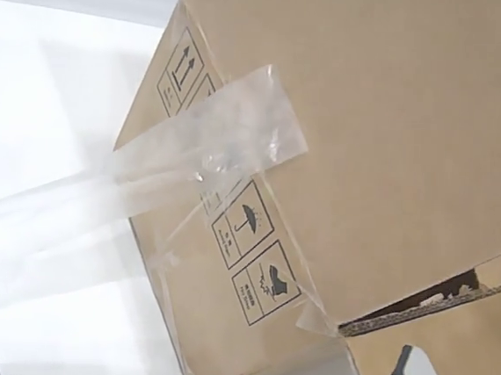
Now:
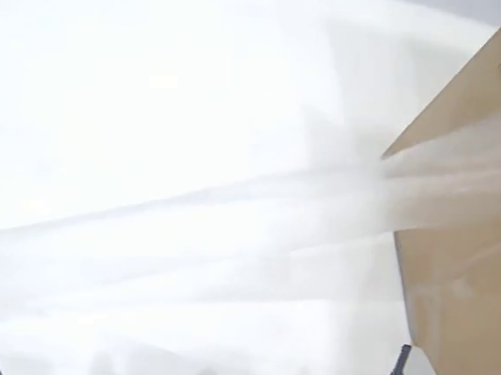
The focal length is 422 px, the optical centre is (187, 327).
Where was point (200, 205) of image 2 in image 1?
out of view
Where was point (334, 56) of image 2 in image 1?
[55, 78]
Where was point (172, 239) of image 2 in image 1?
out of view
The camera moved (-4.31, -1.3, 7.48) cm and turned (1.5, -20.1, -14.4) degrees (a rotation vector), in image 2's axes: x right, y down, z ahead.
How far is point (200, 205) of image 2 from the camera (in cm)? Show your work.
In image 1: out of view, so can't triangulate
Estimated depth ≈ 27.4 cm
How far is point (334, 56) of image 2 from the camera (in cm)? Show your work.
In image 1: (55, 78)
Lens distortion: too large to triangulate
Estimated depth ≈ 33.7 cm
